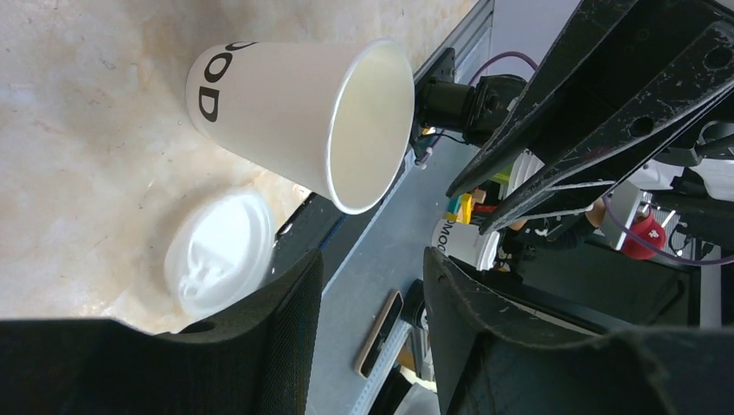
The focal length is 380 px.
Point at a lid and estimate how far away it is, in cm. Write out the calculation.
Pixel: (220, 250)
Edge pixels: (168, 284), (272, 222)
Size in pixels = √((272 − 168)² + (284 − 222)²) = 121 px
Real size ≈ 9.2 cm
Depth = focal length × real size / size in pixels = 380 × 9.2 / 121 = 28.9 cm
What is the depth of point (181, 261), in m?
0.246
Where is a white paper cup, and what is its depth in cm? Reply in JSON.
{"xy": [304, 105], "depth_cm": 16.1}
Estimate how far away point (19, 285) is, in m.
0.170
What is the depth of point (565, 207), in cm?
20.5
